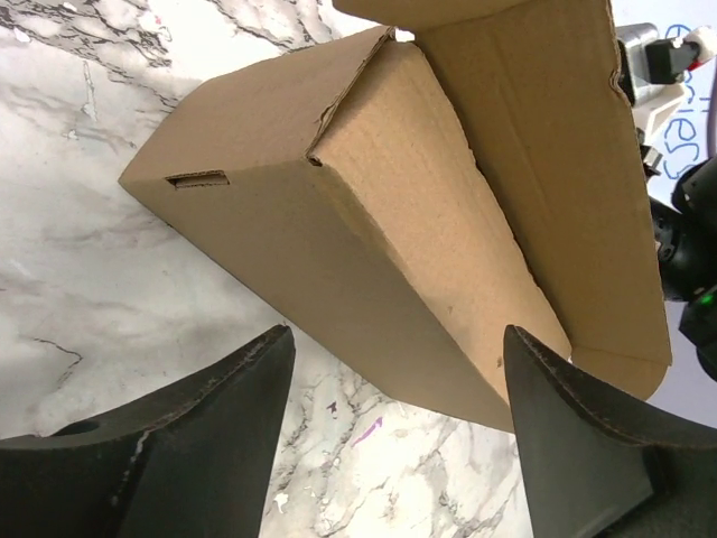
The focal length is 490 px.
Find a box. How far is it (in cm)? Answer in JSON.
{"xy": [305, 168], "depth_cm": 10.3}
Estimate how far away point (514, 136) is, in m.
0.141
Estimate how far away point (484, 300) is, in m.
0.164
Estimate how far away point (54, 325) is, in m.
0.141
